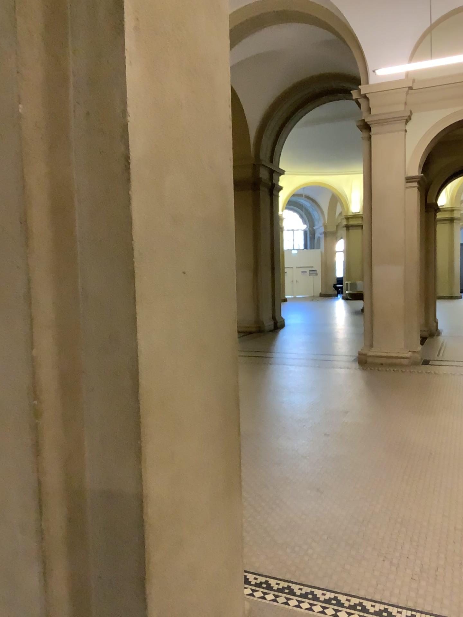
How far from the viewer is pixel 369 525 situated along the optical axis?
10.8ft

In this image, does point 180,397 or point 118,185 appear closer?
point 118,185

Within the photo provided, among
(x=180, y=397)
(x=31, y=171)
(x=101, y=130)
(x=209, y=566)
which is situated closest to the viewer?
(x=31, y=171)

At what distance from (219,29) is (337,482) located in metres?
3.28

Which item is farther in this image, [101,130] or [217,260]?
[217,260]

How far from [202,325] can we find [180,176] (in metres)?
0.48

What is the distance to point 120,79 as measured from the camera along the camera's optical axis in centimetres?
132

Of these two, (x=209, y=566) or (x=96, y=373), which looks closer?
(x=96, y=373)

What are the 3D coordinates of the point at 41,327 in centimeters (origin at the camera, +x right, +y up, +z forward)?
(-48, -7, 130)

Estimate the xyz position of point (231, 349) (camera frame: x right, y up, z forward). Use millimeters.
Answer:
(4, -173, 1877)

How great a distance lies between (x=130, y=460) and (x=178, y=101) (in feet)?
3.46

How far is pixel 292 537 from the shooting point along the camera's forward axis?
10.2ft

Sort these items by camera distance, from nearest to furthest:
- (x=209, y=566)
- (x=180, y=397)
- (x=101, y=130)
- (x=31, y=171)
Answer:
(x=31, y=171) < (x=101, y=130) < (x=180, y=397) < (x=209, y=566)

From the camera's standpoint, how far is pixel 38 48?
1269 mm

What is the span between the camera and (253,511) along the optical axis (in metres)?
3.47

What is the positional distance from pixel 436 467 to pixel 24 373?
150 inches

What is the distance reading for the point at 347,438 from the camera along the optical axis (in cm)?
484

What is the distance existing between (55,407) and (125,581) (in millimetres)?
543

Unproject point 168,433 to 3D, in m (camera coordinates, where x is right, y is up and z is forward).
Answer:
(-0.18, -0.39, 1.52)

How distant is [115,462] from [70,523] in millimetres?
198

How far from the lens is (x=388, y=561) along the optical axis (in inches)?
113

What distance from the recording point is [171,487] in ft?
5.01

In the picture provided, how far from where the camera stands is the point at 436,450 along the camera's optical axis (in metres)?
4.54
